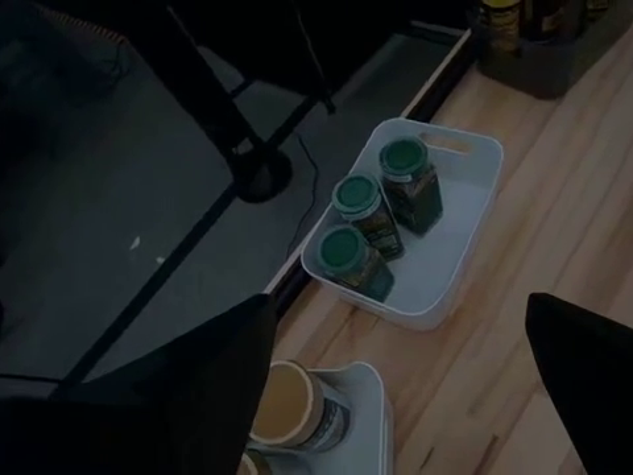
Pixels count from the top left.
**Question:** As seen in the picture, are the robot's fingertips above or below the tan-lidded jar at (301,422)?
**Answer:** In the picture, the robot's fingertips are above the tan-lidded jar at (301,422).

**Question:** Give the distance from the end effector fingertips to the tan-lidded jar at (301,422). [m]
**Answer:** 0.219 m, roughly.

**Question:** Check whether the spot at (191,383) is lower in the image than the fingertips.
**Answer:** Yes.

